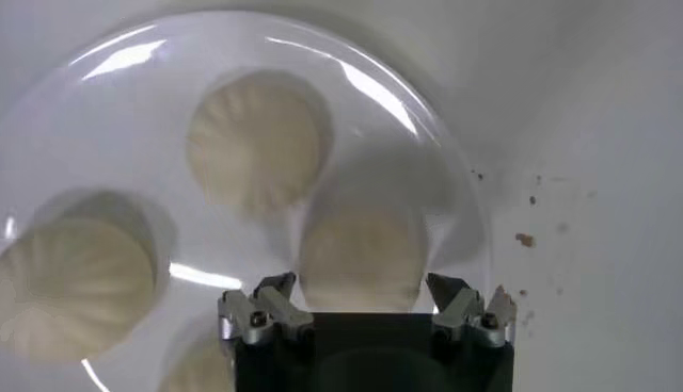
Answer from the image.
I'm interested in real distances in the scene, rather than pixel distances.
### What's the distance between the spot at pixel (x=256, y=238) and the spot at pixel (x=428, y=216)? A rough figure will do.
118 millimetres

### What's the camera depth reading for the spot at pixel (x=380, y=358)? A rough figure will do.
132 millimetres

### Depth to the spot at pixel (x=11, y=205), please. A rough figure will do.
205 millimetres

